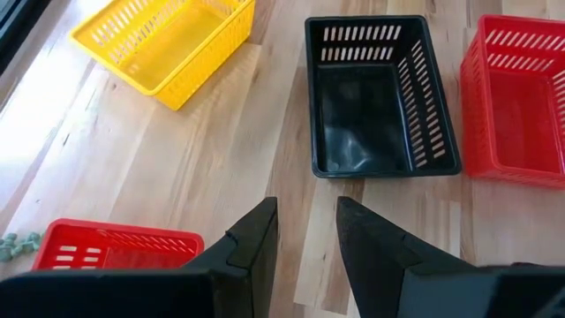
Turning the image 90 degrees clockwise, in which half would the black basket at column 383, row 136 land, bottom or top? bottom
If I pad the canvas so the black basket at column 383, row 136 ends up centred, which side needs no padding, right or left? left
